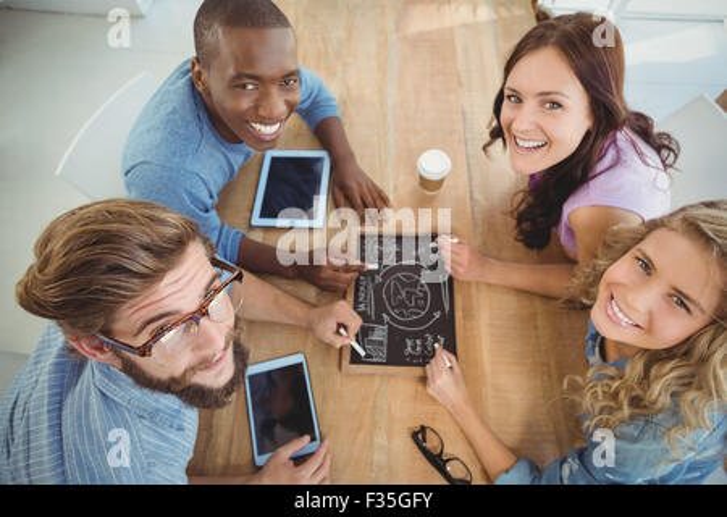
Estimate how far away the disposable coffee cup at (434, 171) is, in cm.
117.9
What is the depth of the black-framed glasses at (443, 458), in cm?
93.6
